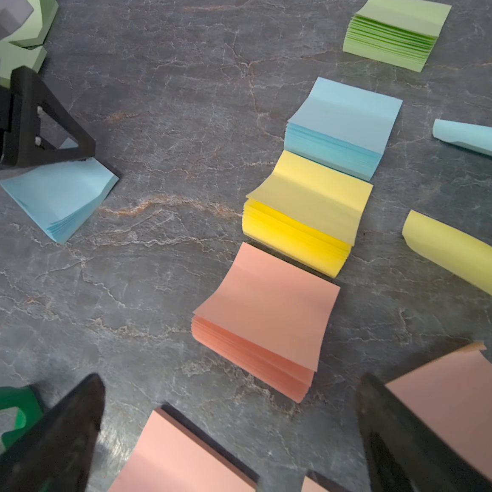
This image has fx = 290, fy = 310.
- Give the straight-line distance between the loose salmon page at column 487, row 415 and the tool tip.
- 17.6 cm
